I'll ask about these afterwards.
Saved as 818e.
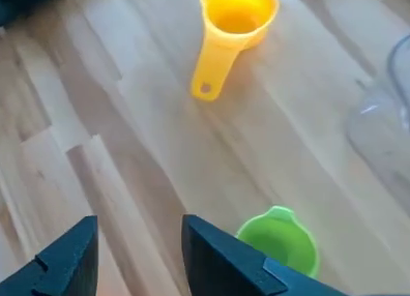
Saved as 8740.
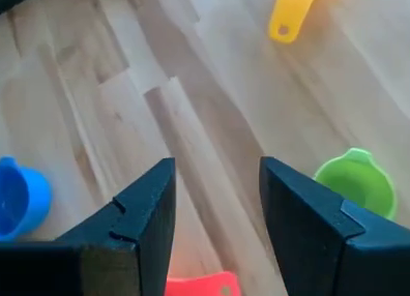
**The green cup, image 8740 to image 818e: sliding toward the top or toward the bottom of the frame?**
toward the bottom

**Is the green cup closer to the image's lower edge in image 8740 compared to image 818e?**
no

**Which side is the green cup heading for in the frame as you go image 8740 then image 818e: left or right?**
left

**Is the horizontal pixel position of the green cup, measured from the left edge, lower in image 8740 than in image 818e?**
no

